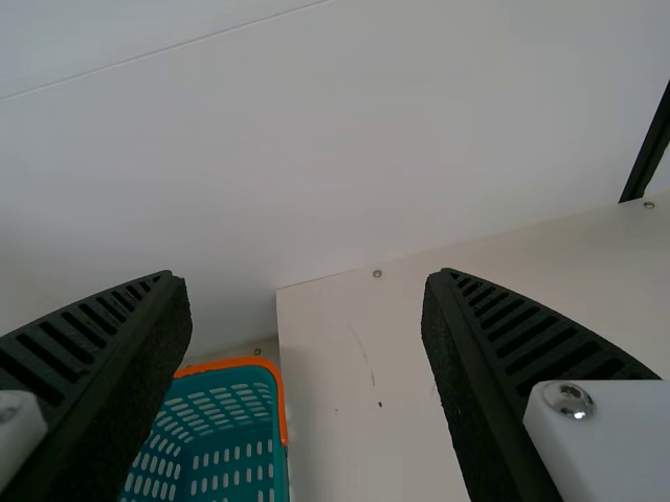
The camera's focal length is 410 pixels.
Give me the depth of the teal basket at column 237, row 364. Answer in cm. around 57 centimetres
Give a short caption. A gripper's two dark ribbed fingers reach over a pale work surface.
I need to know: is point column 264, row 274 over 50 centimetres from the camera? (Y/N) Y
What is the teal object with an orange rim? It is a plastic basket with slotted holes.
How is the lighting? Rather dim and soft
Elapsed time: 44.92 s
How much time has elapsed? 44.92 s
